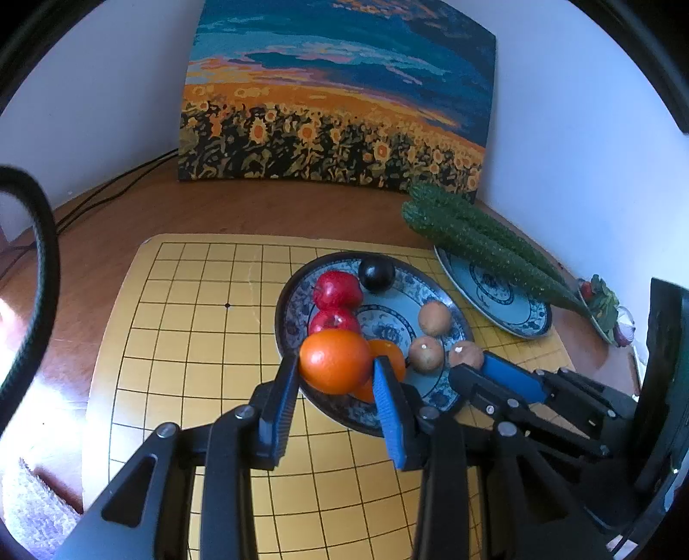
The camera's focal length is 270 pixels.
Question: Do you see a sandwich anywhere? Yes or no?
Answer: No.

Question: Estimate the camera's range to point <276, 274>. (Unit: centimeters)
Answer: Roughly 20.2 cm from the viewpoint.

Question: the depth at point <291, 487> (centimeters)?
Answer: About 10.7 cm from the camera.

Question: Find a blue patterned fruit plate. Give the pixel, then the depth in centimeters.
Answer: <289, 315>, 16.6 cm

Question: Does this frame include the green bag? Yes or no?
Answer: No.

